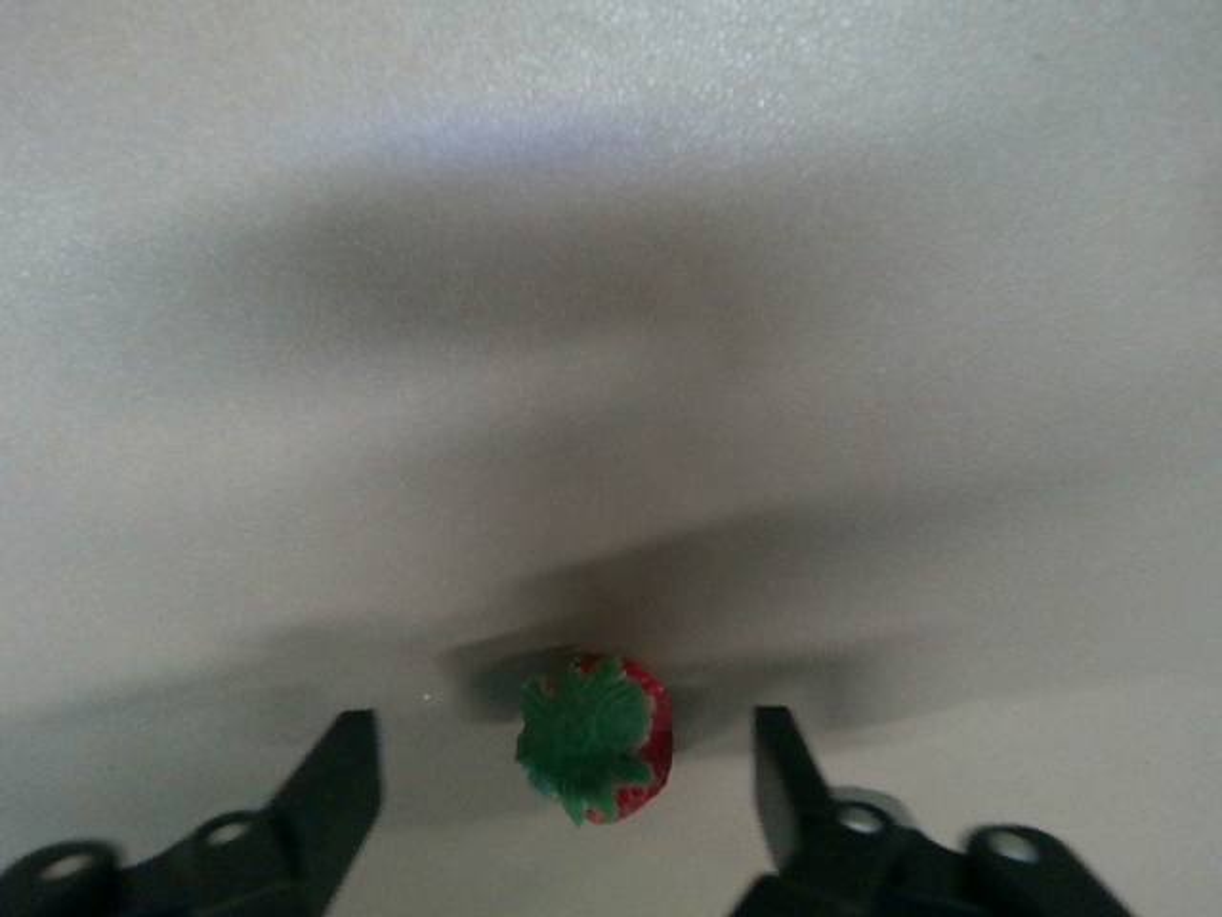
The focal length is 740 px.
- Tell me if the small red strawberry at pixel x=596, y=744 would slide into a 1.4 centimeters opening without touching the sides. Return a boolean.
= false
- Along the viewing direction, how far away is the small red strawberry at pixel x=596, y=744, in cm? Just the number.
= 14.7
